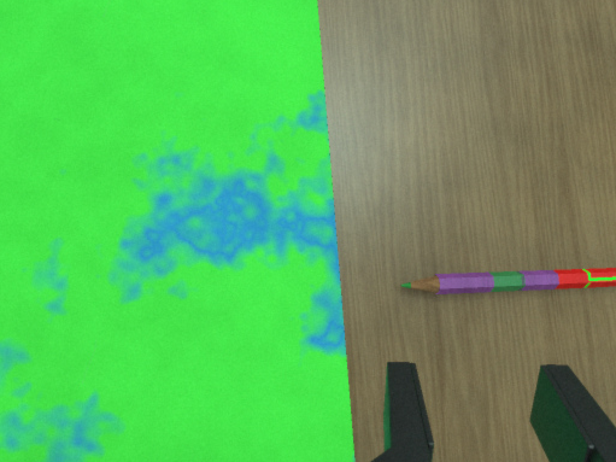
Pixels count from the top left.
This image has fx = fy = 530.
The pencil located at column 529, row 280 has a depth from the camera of 28 centimeters.
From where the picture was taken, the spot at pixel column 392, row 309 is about 28 centimeters away.
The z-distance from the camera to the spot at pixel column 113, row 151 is 26 centimeters.
